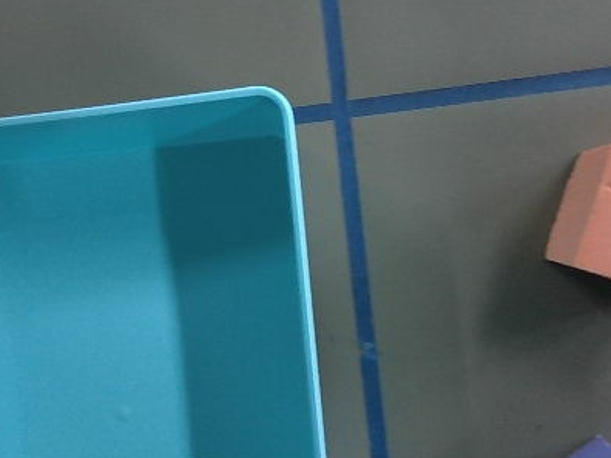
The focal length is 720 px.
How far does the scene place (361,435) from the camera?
0.406m

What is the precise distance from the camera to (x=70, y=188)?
412mm

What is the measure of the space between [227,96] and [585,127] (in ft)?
0.675

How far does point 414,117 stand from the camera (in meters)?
0.397

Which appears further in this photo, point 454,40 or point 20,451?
point 20,451

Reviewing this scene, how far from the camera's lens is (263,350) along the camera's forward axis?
0.407 m

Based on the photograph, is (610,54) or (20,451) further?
(20,451)

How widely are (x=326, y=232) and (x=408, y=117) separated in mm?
78

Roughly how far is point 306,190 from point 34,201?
0.157 meters

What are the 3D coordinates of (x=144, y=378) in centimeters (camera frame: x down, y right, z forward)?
(8.5, -9.2, 41.2)

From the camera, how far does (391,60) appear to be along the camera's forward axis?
39.7 centimetres

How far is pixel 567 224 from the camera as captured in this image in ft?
1.216

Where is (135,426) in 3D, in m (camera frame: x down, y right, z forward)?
(0.112, -0.097, 0.414)

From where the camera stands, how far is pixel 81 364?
1.361 ft

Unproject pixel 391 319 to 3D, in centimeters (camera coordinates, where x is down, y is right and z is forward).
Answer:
(5.1, 4.8, 40.3)

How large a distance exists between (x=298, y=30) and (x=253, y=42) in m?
0.026

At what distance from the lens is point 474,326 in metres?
0.400

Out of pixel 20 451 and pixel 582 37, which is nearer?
pixel 582 37

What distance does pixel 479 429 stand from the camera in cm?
40.2

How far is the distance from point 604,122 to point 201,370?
10.31 inches

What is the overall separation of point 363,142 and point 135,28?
14.6cm
